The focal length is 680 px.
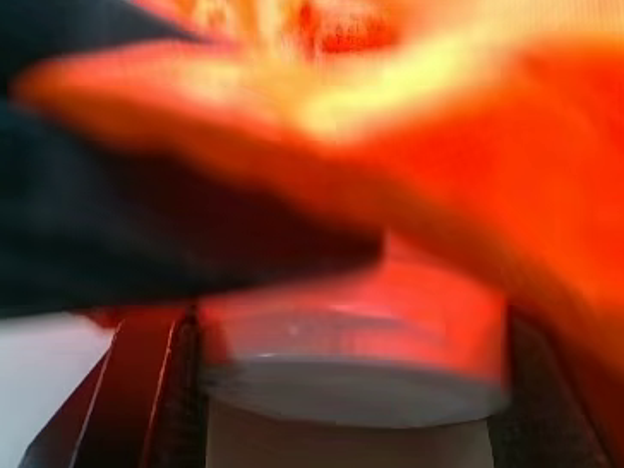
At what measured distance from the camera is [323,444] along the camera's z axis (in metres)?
0.093

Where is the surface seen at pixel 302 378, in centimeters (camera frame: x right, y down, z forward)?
(-0.1, 1.7, 7.8)

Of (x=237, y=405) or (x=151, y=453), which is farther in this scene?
(x=237, y=405)

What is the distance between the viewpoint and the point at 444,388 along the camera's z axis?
78mm

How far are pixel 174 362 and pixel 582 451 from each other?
4.2 cm

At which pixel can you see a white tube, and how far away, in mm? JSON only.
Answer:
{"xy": [354, 384], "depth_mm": 79}

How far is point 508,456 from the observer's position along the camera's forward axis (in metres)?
0.080

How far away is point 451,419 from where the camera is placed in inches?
3.51

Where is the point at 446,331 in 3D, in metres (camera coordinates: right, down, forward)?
(0.015, 0.011, 0.075)

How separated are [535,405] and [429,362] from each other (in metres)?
0.013

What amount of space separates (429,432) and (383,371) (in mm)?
26

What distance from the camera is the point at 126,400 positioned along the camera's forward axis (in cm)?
6.5

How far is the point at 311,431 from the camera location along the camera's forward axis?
9.4cm

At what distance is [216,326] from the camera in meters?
0.078

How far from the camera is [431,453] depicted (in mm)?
93
